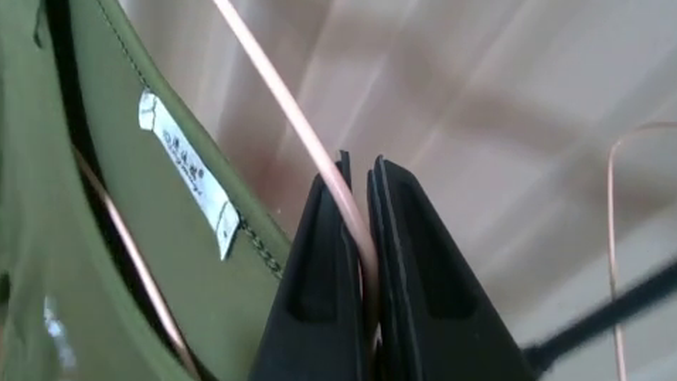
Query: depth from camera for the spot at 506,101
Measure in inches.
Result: Its depth is about 19.8 inches.
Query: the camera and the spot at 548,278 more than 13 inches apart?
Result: yep
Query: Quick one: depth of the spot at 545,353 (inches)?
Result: Around 15.1 inches.
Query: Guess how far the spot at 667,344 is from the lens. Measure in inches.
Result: Roughly 27.4 inches from the viewpoint.
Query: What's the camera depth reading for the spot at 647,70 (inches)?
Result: 17.5 inches or so.
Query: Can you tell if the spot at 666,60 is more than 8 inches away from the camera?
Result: yep
